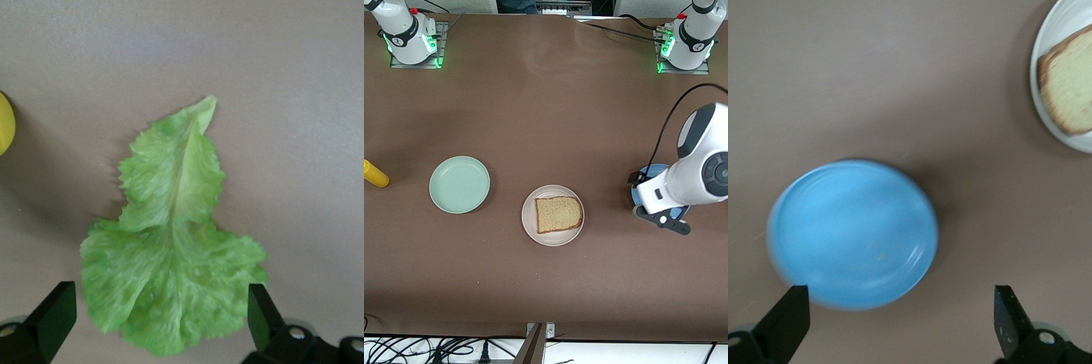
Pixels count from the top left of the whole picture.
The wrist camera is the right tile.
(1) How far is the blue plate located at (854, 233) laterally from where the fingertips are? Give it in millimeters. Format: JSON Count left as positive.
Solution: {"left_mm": 77}
